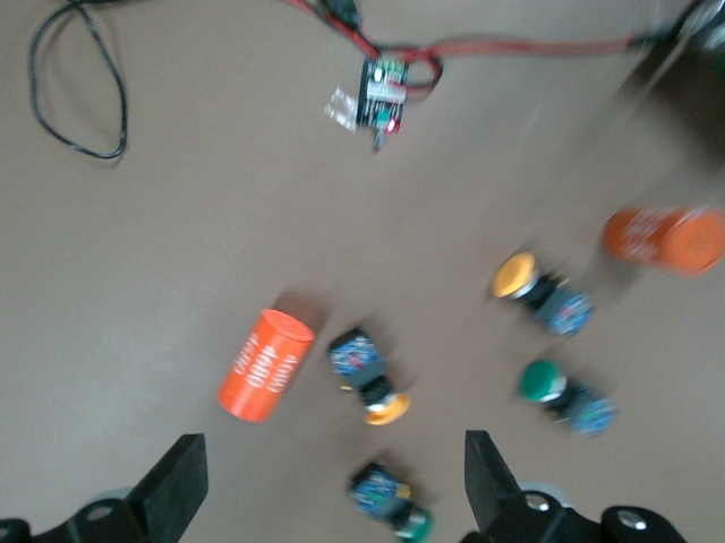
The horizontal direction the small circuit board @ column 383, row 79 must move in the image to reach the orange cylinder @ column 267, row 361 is left.
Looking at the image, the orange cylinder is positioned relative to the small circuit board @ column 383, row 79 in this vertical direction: down.
